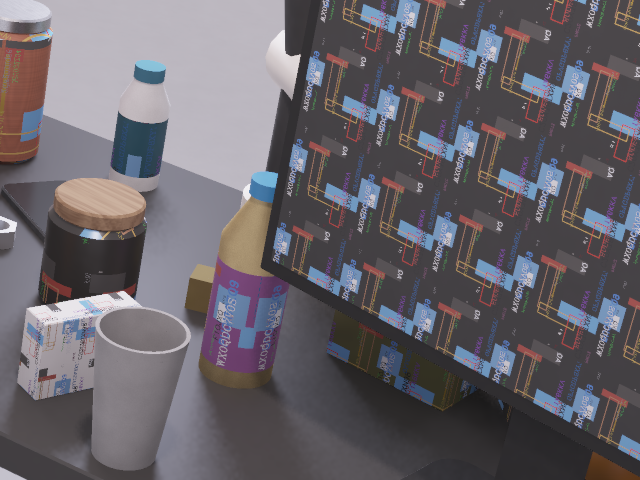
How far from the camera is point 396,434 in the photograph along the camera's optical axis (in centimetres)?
136.7

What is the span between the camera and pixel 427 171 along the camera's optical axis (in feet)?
3.88

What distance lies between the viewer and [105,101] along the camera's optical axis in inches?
160.41

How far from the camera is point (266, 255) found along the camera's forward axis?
4.259ft

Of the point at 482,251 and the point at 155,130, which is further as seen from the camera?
the point at 155,130

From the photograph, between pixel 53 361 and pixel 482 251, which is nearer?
pixel 482 251

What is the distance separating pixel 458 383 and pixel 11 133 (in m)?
0.54

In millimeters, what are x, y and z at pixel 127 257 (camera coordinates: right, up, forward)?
(-159, -14, 1423)

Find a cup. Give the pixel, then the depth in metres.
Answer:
[134, 383], 1.210 metres

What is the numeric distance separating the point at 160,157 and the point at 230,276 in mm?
374

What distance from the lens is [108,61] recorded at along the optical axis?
4.32 metres

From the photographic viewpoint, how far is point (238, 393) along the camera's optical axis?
1.38 meters

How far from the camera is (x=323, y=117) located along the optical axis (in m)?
1.23

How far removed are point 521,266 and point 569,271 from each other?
0.04m

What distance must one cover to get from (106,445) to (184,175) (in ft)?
1.81

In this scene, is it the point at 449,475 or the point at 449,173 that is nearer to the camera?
the point at 449,173

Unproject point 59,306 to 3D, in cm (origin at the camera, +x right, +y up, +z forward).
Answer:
(-19.9, -5.1, 131.4)

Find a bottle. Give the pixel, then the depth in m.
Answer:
(141, 128), 1.666 m

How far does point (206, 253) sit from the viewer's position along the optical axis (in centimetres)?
159.9
